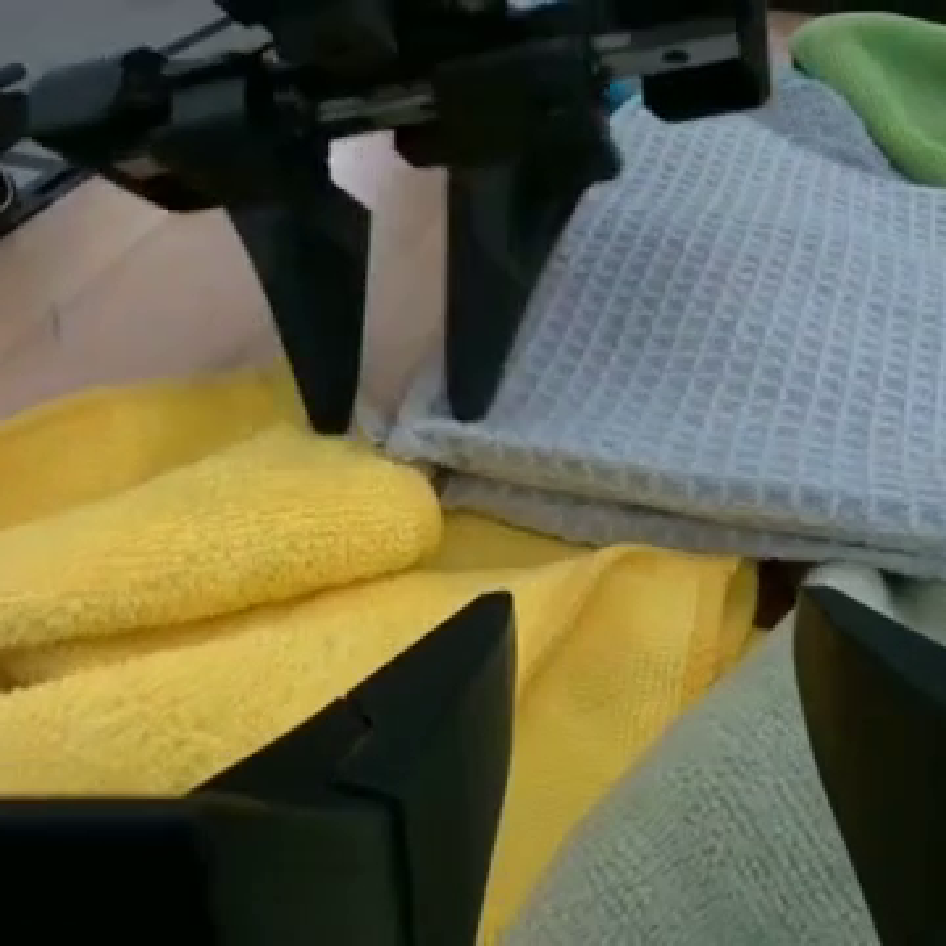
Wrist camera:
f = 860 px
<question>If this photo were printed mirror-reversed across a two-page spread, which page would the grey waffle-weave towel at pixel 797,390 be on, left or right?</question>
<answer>left</answer>
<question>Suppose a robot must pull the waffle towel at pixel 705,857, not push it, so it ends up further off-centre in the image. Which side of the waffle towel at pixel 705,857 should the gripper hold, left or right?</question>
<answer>right</answer>
